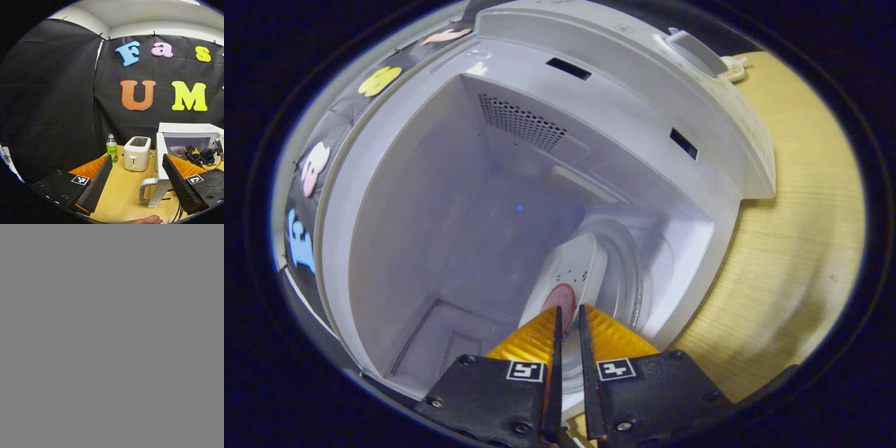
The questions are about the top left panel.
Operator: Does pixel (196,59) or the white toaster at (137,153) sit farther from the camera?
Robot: pixel (196,59)
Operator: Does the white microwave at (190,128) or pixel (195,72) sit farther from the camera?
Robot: pixel (195,72)
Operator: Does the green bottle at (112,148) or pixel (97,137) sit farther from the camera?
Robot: pixel (97,137)
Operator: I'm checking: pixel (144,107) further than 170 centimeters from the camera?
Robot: no
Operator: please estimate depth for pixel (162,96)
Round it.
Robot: 71 centimeters
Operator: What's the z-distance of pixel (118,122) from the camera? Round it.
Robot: 84 centimeters
